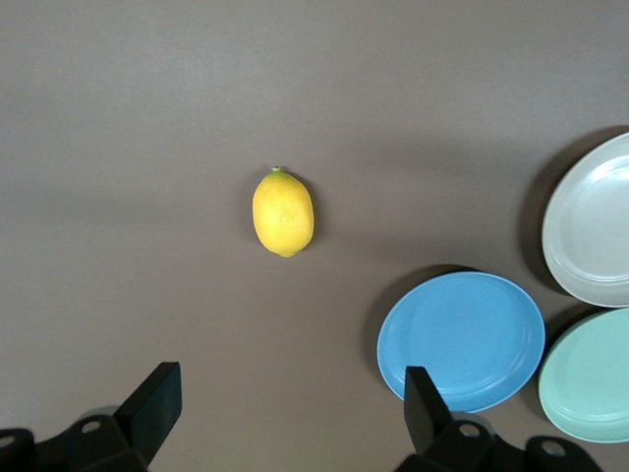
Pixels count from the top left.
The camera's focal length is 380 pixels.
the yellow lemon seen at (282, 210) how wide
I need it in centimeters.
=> approximately 6.0 centimeters
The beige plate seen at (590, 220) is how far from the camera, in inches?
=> approximately 16.4 inches
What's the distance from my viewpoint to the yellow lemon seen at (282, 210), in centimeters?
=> approximately 37.3 centimeters
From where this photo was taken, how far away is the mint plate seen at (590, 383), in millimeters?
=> approximately 483 millimeters
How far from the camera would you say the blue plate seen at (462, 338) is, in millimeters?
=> approximately 470 millimeters
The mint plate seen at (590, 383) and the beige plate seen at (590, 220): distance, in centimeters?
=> approximately 22.0 centimeters
